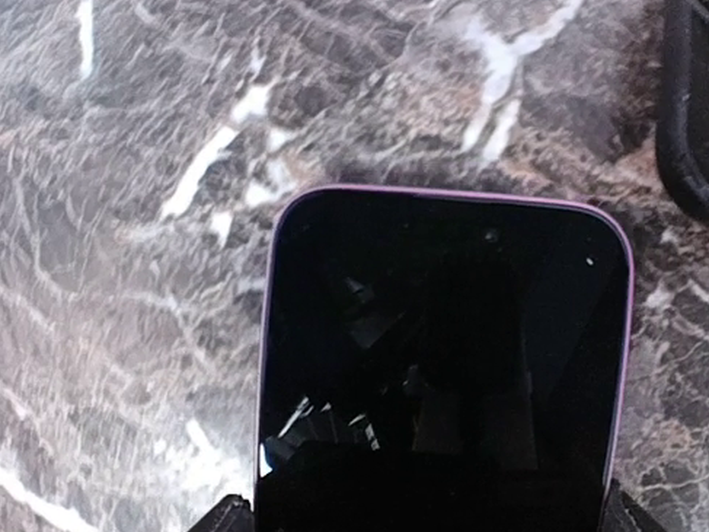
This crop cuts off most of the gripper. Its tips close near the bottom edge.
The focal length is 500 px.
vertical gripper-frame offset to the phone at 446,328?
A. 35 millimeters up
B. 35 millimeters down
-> A
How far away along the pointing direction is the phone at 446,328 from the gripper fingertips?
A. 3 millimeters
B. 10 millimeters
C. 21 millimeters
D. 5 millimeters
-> C
